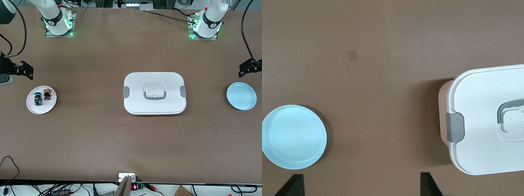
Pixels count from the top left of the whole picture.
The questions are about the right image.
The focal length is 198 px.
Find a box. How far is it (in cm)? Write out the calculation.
Position in the image: (491, 121)
Edge pixels: (486, 68), (496, 173)
Apparent span = √((496 − 486)² + (173 − 68)²) = 105 px
Actual span ≈ 23.4 cm
Distance from the camera = focal length × actual span / apparent span = 198 × 23.4 / 105 = 44.1 cm
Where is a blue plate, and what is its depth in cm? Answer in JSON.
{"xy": [293, 136], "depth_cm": 56.1}
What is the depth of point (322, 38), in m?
0.538
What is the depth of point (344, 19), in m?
0.534
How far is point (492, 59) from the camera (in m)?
0.559
